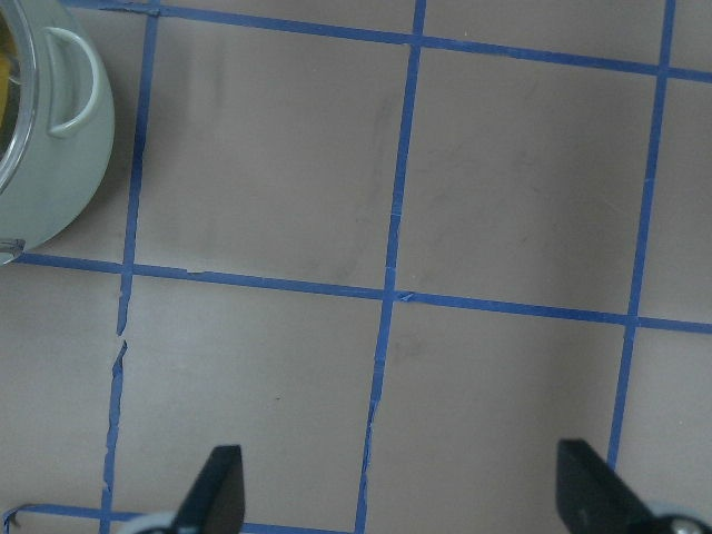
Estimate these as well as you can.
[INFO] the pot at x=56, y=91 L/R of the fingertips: Left
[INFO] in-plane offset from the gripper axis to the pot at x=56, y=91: 220 millimetres left / 158 millimetres up
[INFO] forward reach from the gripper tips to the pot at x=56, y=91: 205 millimetres
